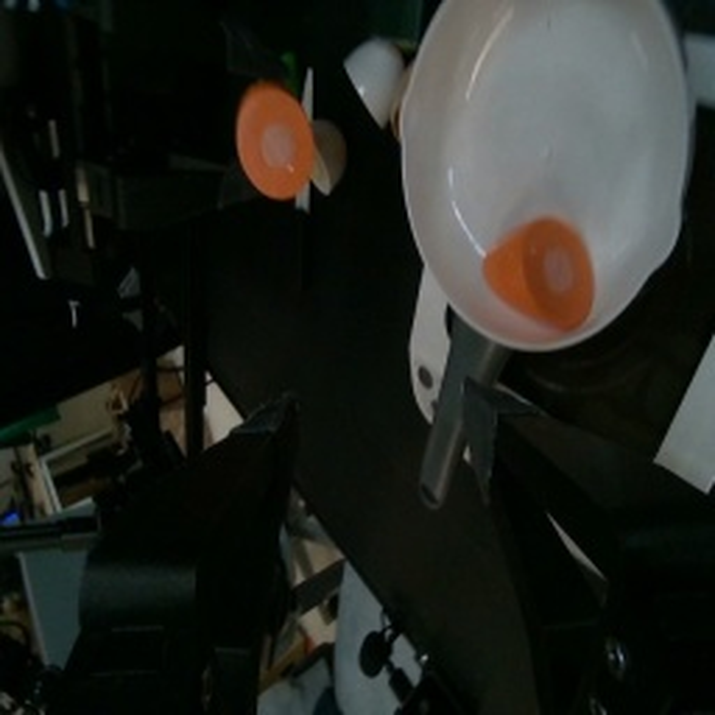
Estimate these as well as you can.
nearer to lens (the point at (688,562) / the point at (696,314)):
the point at (688,562)
measured depth of the point at (596,476):
3in
camera-to-point at (492,442) distance:
5in
